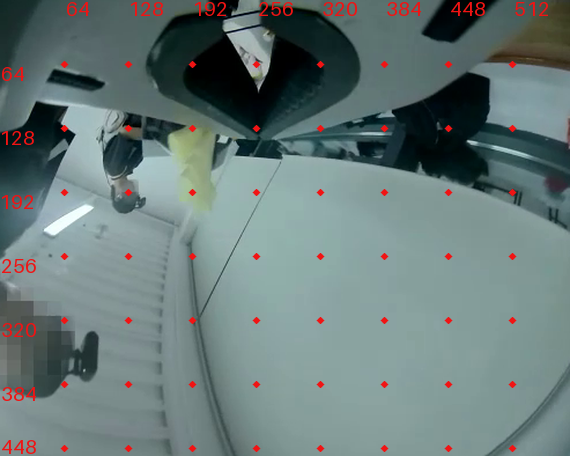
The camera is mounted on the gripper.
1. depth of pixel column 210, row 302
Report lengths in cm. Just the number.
147.3
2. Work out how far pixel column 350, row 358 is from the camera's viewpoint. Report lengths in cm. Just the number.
52.3
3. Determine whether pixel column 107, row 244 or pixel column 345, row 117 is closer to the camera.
pixel column 345, row 117
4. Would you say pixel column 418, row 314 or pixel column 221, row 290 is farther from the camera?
pixel column 221, row 290
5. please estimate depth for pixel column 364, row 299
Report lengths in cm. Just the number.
57.1
